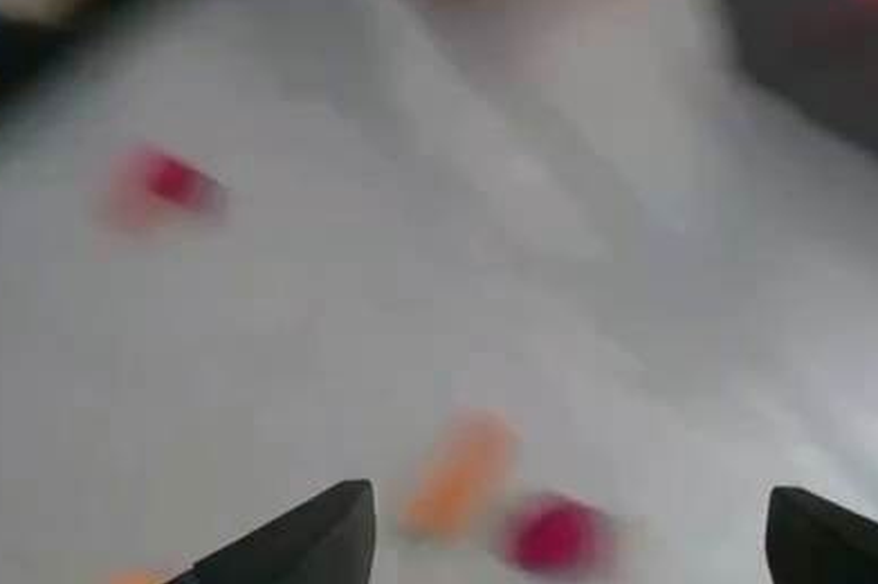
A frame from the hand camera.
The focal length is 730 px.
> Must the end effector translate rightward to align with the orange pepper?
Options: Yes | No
No
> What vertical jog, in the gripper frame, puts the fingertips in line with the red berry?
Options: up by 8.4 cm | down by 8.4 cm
down by 8.4 cm
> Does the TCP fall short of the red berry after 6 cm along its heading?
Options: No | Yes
Yes
